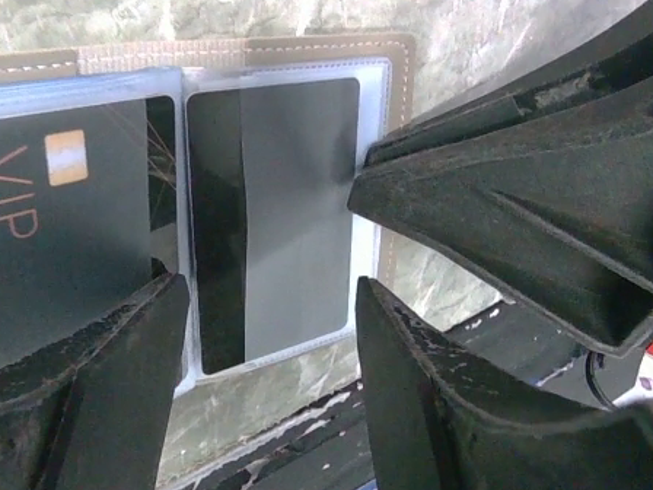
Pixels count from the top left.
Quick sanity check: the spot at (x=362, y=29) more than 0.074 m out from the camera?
yes
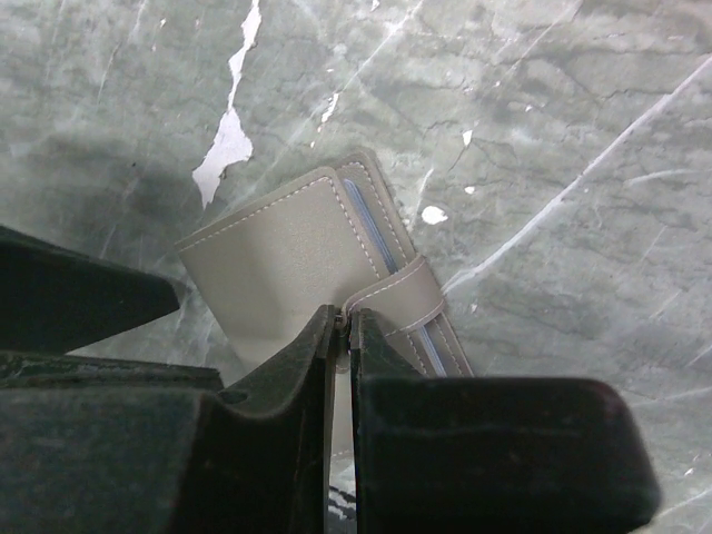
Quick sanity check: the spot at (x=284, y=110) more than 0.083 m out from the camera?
yes
